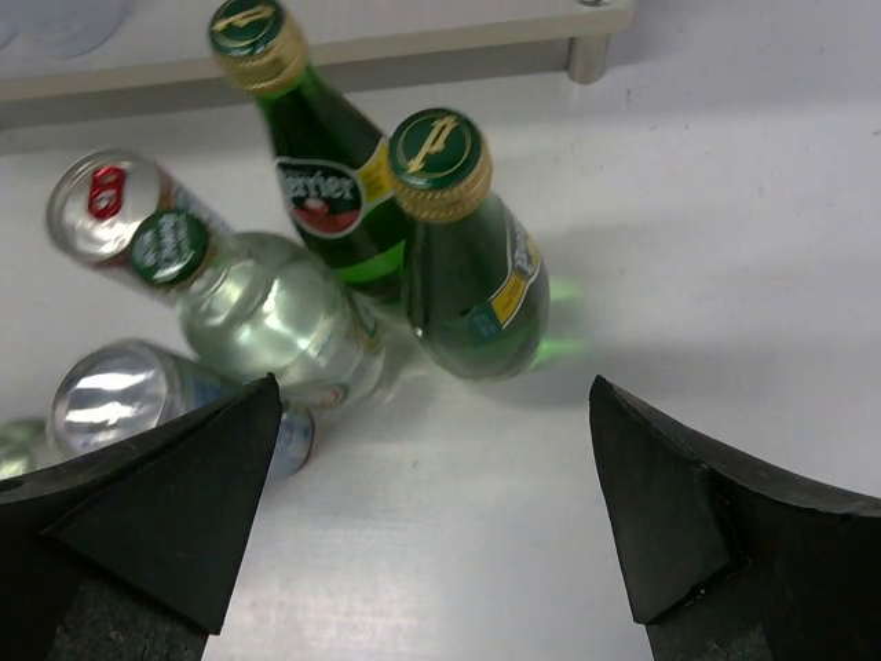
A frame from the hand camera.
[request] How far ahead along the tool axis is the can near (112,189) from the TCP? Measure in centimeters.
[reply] 10.1
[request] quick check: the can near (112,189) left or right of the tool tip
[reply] left
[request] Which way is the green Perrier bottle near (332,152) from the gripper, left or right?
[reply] left
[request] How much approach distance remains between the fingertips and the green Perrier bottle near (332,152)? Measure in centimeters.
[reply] 10.1
